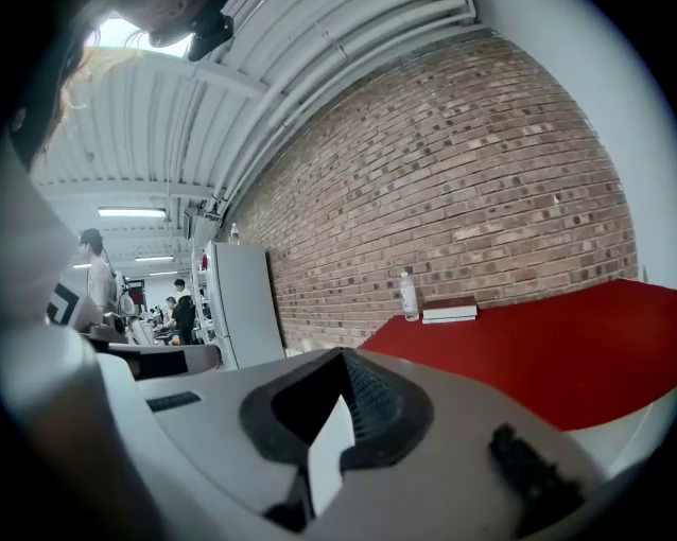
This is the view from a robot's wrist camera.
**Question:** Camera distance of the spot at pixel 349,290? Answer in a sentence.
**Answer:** From where the picture was taken, the spot at pixel 349,290 is about 103.1 centimeters away.

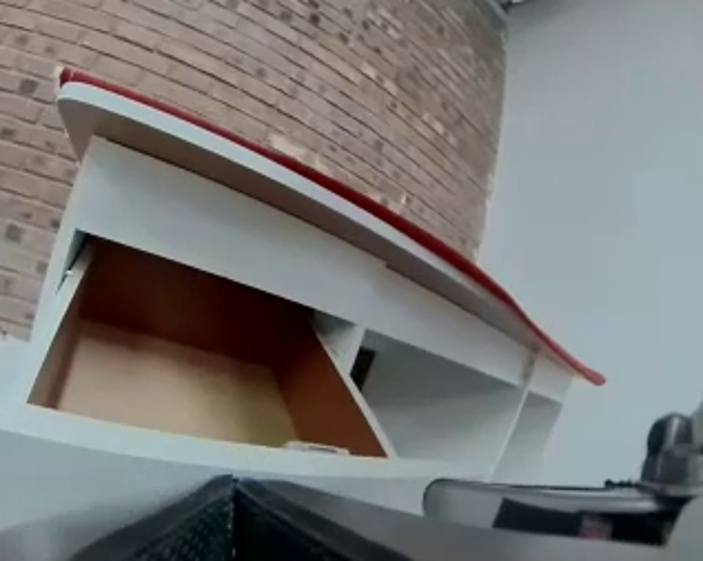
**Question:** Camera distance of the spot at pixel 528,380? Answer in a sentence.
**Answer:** From where the picture was taken, the spot at pixel 528,380 is about 70.9 centimeters away.

